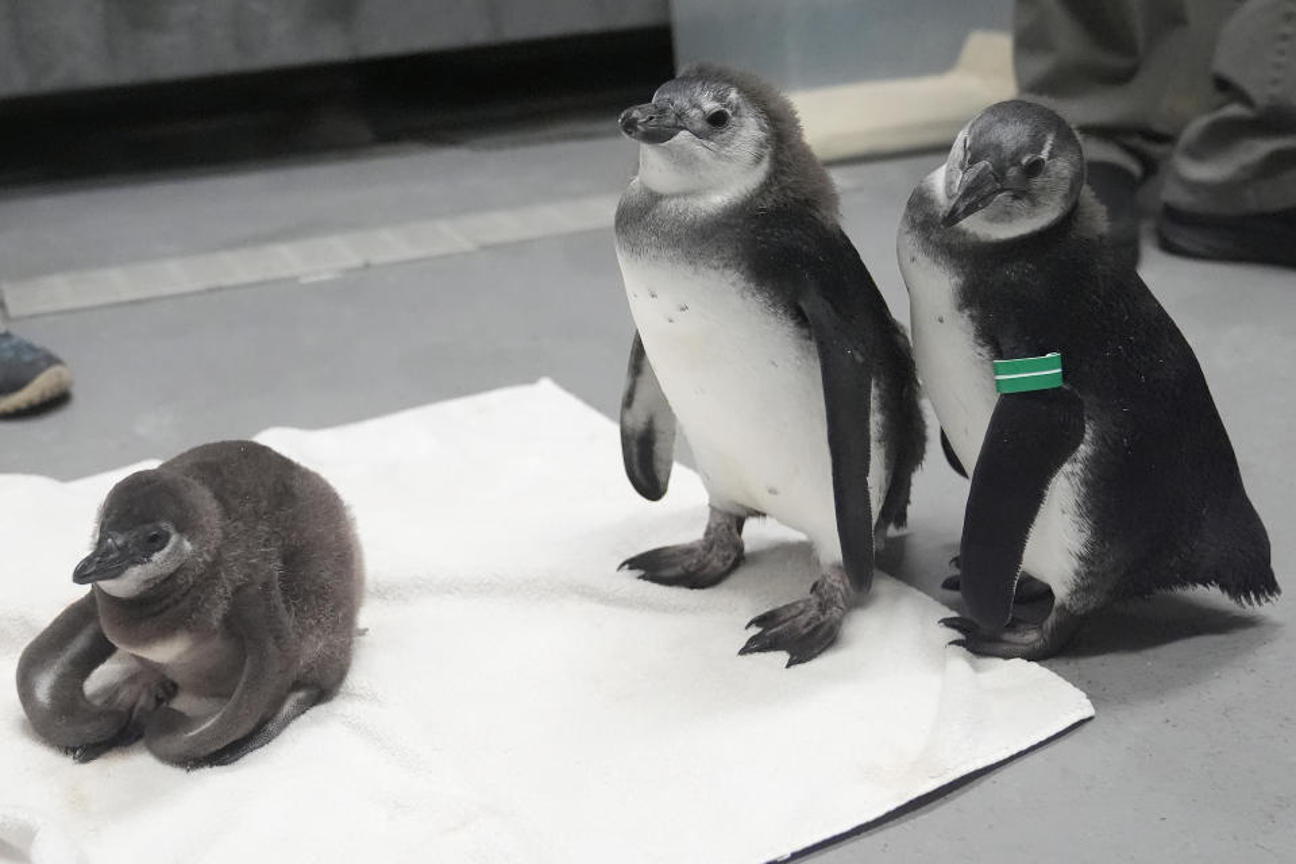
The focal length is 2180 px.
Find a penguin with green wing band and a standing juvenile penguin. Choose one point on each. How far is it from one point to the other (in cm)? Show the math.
Penguin with green wing band: pixel (1064, 396), depth ≈ 158.2 cm
Standing juvenile penguin: pixel (758, 348), depth ≈ 165.6 cm
Gap across the image ≈ 22.2 cm
Depth gap = 165.6 - 158.2 = 7.4 cm
Distance = sqrt(gap across the image^2 + depth gap^2) = sqrt(22.2^2 + 7.4^2) = 23.4 cm
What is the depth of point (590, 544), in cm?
194.6
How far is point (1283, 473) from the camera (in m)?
2.002
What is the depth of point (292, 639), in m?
1.623
